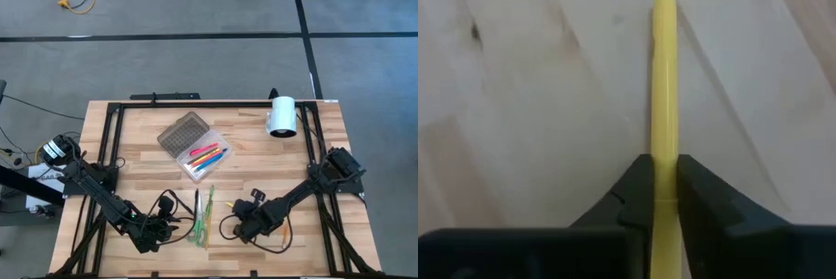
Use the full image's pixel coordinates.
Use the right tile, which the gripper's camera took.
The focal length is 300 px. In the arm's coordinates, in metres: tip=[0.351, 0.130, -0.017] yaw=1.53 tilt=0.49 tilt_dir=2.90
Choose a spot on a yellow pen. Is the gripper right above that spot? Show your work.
Yellow pen: pixel (664, 85)
Going straight down, the gripper lands at: (662, 166)
Gap right in the picture ≈ 0.000 m
Gap up in the picture ≈ 0.029 m
Picture right, in the arm's axes = (cos(yaw), sin(yaw)) = (cos(1.53), sin(1.53)) = (0.041, 0.999)
Picture up, in the arm's axes = (-sin(yaw), cos(yaw)) = (-0.999, 0.041)
Move = gap right × picture right + gap up × picture up = 0.000 × (0.041, 0.999) + 0.029 × (-0.999, 0.041) = (-0.029, 0.001) m
New position = tip + move = (0.351, 0.130) + (-0.029, 0.001) = (0.322, 0.131) m
Distance to move = √((-0.029)² + 0.001²) = 0.029 m
Lined up (within 0.02 m)? 0.029 ≥ 0.02, so no
